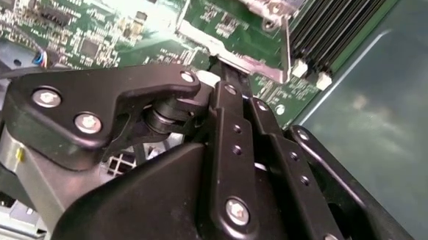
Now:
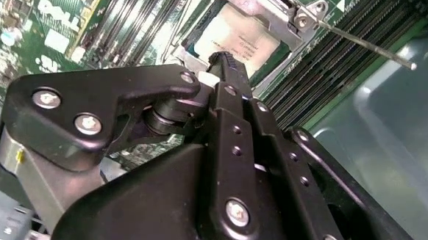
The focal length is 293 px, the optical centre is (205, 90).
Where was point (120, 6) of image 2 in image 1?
out of view
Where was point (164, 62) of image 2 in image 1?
out of view
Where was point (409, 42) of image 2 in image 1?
out of view
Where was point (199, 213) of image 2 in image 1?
on the gripper
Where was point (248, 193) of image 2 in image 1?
on the gripper
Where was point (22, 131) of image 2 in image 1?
on the gripper
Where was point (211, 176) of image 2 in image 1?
on the gripper
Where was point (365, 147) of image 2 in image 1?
out of view
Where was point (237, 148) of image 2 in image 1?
on the gripper
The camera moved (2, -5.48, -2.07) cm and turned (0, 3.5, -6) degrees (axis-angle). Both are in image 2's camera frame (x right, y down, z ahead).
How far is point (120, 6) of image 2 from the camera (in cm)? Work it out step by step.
Same point in image 1: out of view, so can't triangulate
Depth by eye ≈ 17.5 cm
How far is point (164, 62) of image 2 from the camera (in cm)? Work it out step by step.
Same point in image 1: out of view, so can't triangulate
Depth by eye ≈ 19.4 cm
